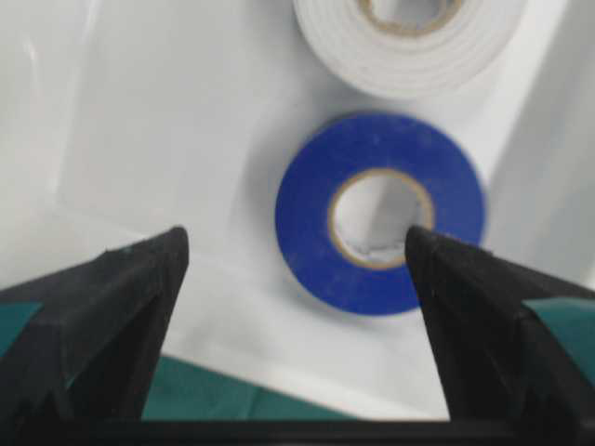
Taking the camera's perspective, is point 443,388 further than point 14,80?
No

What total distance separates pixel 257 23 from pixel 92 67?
0.06 m

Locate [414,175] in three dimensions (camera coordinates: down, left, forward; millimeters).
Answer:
(-17, -43, 216)

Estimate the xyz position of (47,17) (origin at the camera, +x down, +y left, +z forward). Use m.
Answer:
(-0.070, 0.084, 0.198)

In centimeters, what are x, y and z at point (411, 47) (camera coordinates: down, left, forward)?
(-5.8, -3.9, 19.7)

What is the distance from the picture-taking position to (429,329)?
146 mm

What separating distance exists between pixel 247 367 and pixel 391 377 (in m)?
0.06

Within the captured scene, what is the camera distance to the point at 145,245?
0.14m

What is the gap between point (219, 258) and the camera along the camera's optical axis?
0.24 metres

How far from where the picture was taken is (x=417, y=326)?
243mm

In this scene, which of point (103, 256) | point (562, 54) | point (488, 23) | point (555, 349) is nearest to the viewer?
point (555, 349)

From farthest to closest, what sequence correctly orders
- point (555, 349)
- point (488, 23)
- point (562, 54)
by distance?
1. point (562, 54)
2. point (488, 23)
3. point (555, 349)

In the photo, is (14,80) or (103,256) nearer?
(103,256)

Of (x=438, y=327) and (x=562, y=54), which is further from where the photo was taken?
(x=562, y=54)

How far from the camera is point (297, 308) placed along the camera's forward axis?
0.24 meters

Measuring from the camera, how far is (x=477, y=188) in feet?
0.70

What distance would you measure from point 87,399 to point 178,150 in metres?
0.12

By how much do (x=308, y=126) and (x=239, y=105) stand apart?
0.03 meters

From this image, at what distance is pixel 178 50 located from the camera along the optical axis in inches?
8.58

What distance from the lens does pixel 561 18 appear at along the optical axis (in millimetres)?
212

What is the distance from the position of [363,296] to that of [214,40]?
0.11 meters

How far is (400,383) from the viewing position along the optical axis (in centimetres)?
22.6

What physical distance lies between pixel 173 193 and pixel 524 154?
13.6 centimetres
